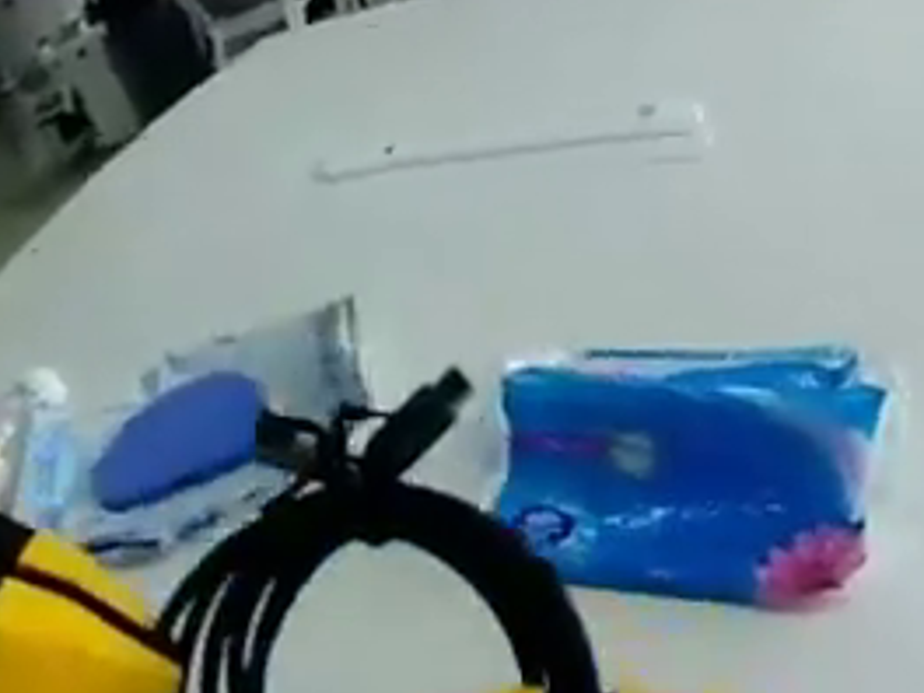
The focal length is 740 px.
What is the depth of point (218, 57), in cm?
263.7
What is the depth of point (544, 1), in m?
0.79
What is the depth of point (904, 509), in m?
0.23
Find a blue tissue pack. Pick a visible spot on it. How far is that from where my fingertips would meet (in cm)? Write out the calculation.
Where the fingertips would meet: pixel (627, 671), depth ≈ 12.8 cm
Blue tissue pack: pixel (694, 474), depth ≈ 24.7 cm
Forward = object depth − fingertip depth = 24.7 − 12.8 = 11.9 cm
Right of the fingertips ≈ 3.2 cm
Down from the fingertips ≈ -2.0 cm
Distance = √(forward² + right² + down²) = √(11.9² + 3.2² + (-2.0)²) = 12.5 cm
